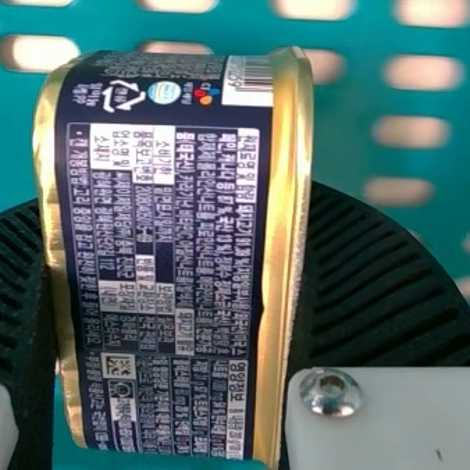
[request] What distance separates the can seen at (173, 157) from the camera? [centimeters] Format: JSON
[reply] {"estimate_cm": 9.3}
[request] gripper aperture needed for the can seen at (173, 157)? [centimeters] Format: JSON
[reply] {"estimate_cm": 4.8}
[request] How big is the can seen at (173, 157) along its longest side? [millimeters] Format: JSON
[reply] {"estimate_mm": 84}
